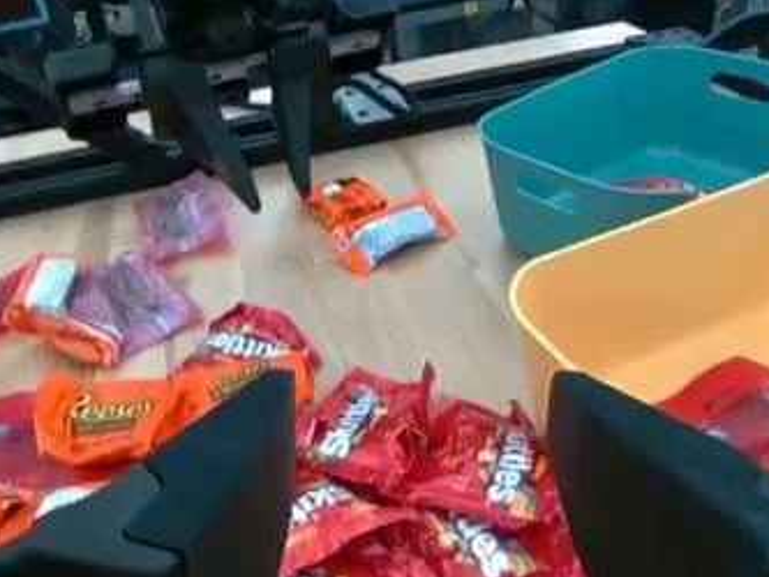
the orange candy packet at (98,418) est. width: 60 mm
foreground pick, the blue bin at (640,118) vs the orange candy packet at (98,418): The orange candy packet
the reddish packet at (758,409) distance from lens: 336 mm
